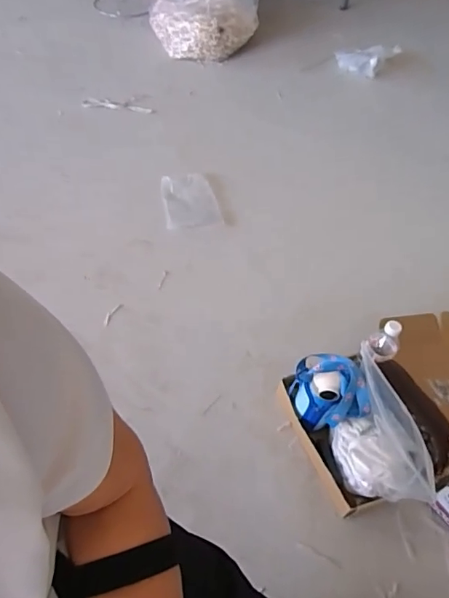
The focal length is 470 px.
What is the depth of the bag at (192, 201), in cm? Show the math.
Edge pixels: (162, 205), (216, 196)
True size ≈ 18.4 cm
Apparent size = sqrt((216 - 162)^2 + (205 - 196)^2) = 55 px
Distance from the camera = focal length * true size / apparent size = 470 * 18.4 / 55 = 157.2 cm
